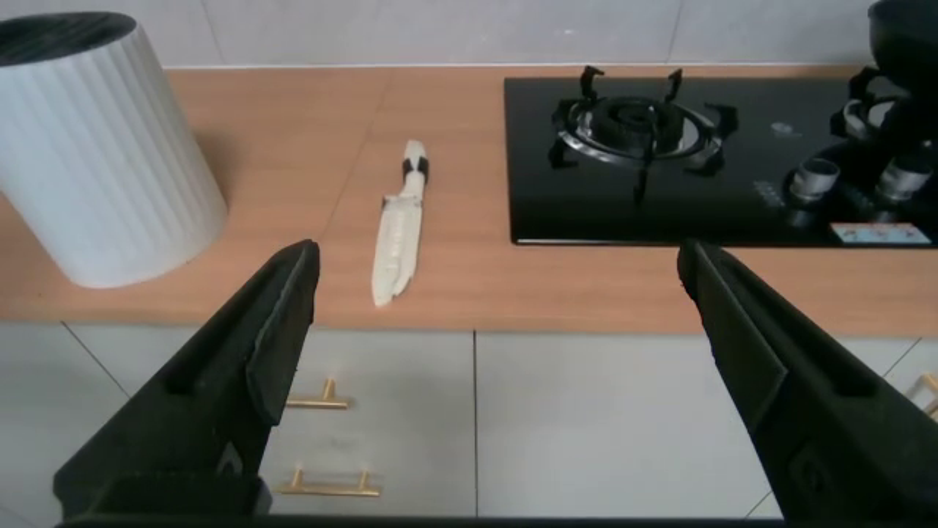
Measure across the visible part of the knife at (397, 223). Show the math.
Actual size: about 4.1 cm
Endpoints: (380, 221), (420, 226)
Size in pixels = sqrt((420 - 380)^2 + (226 - 221)^2) = 40 px
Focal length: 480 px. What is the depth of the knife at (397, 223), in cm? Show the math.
Distance from the camera = focal length * actual size / size in pixels = 480 * 4.1 / 40 = 49.2 cm
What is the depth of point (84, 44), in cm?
37.2
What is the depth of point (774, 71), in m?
0.787
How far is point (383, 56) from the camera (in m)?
0.817
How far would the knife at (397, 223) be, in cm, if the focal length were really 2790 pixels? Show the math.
Distance from the camera = focal length * actual size / size in pixels = 2790 * 4.1 / 40 = 286.0 cm
